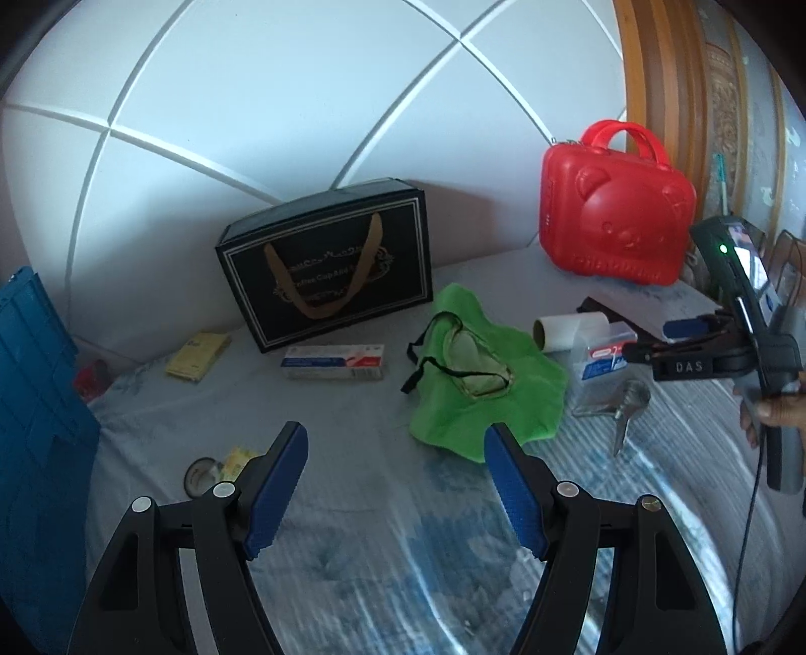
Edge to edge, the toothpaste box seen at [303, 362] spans 4.4 cm.
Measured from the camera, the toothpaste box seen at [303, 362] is 38.1 cm away.
